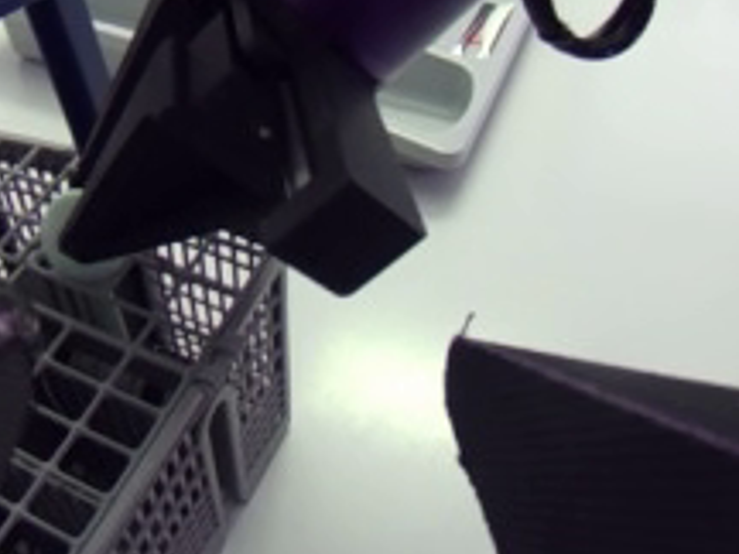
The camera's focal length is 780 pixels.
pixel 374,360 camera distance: 0.360 meters
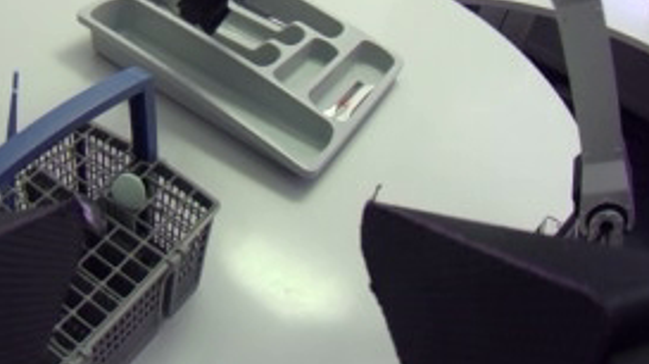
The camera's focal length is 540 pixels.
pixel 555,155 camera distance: 0.744 meters
